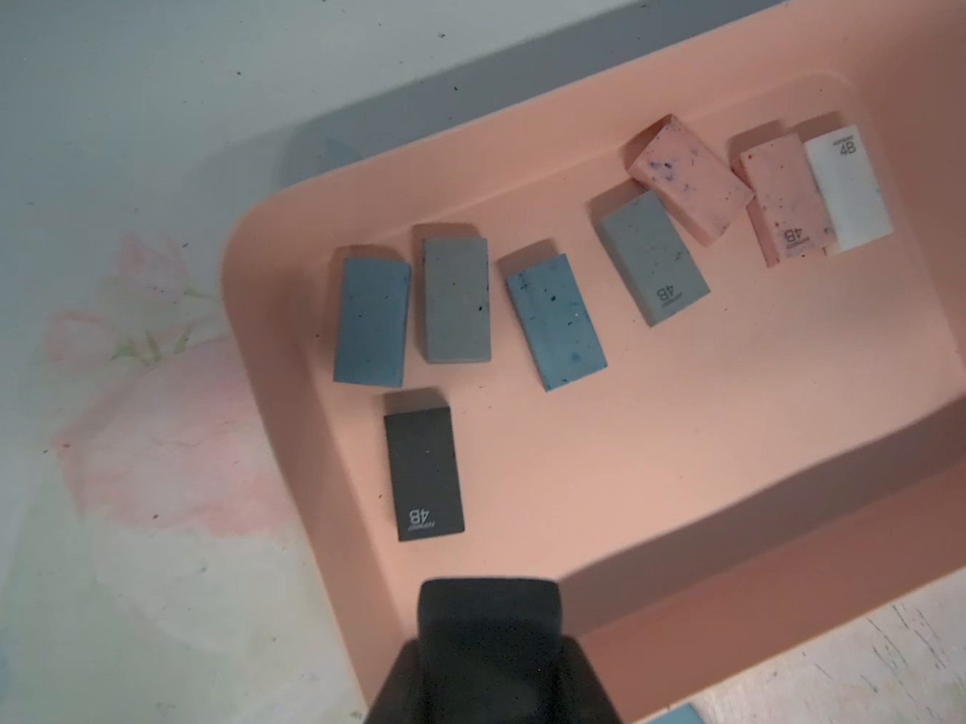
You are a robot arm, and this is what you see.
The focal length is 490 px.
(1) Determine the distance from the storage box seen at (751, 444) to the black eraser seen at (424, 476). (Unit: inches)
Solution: 5.1
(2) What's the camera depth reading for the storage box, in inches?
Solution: 7.7
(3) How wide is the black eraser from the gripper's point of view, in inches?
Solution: 1.0
